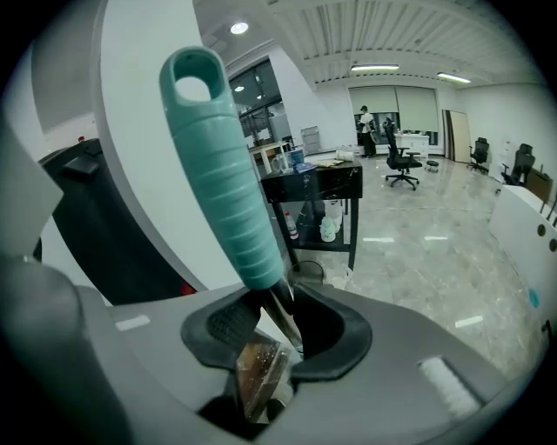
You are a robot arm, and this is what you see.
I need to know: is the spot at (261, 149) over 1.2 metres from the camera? yes
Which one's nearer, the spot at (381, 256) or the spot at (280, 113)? spot at (381, 256)
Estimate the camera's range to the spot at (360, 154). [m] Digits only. 4.01
